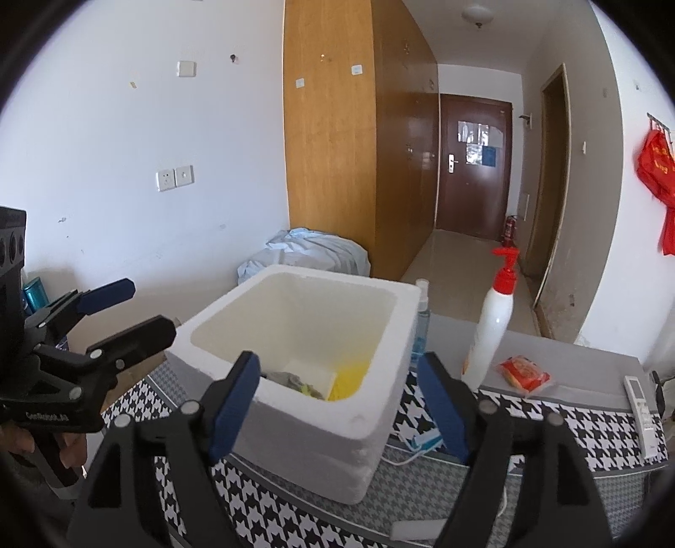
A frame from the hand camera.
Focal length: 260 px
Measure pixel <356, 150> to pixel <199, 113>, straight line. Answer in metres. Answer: approx. 0.81 metres
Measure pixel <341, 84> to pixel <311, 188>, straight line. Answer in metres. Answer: approx. 0.65 metres
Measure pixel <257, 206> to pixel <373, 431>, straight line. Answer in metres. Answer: approx. 1.42 metres
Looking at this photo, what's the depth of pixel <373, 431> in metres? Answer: approx. 0.11 metres
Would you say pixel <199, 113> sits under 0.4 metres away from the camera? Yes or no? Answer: no
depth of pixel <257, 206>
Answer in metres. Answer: approx. 1.35 metres
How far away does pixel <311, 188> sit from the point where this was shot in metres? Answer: approx. 1.45 metres
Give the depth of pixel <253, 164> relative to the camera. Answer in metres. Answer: approx. 1.23 metres
